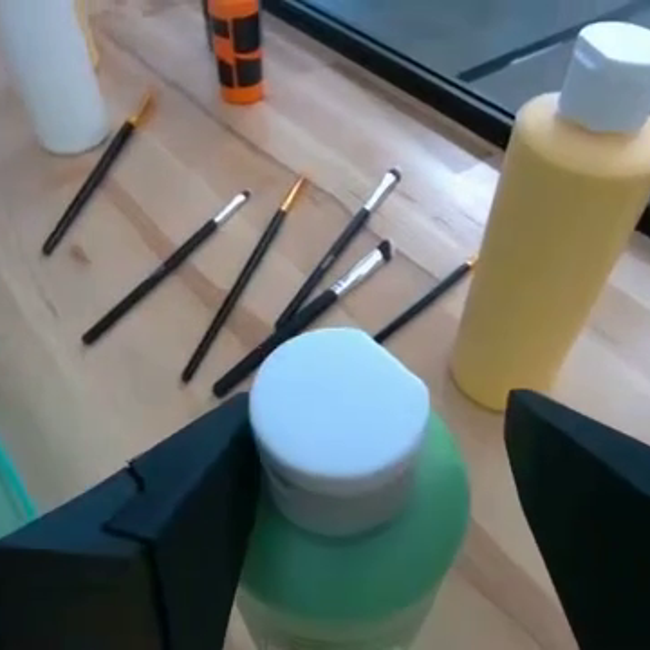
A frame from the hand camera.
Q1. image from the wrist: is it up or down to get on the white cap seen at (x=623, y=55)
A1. Up.

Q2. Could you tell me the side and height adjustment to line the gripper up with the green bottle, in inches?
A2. Left 0.3 inches, down 0.1 inches.

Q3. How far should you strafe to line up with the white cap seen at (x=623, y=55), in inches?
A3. Right 2.7 inches.

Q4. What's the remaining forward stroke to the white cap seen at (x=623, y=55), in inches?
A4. 3.2 inches.

